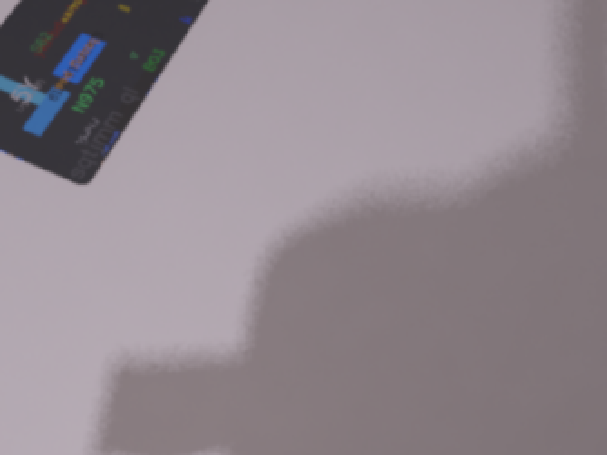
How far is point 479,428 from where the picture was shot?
0.207 meters

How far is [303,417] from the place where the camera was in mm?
204

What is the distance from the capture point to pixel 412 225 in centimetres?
23.3

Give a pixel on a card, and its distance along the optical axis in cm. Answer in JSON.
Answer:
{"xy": [73, 60], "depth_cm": 24.7}

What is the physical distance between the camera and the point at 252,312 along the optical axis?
21.5 centimetres

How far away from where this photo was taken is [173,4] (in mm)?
262

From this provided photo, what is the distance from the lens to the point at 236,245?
0.224 m

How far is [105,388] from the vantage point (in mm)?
201

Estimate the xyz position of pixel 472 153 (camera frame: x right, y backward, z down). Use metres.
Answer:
(0.052, -0.248, -0.023)

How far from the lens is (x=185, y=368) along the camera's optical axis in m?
0.206
